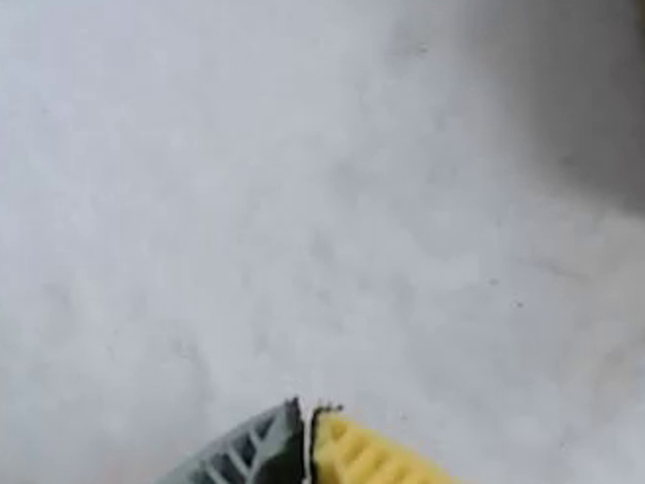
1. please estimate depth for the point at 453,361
19.5 centimeters
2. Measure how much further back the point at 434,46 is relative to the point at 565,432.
6.0 centimeters
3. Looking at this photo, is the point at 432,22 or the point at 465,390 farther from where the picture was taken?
the point at 432,22
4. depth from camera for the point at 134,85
25.9 centimeters
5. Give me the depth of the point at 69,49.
27.3 centimeters
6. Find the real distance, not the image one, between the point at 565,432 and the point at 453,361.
2.8 centimeters
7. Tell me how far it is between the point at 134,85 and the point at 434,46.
8.7 centimeters
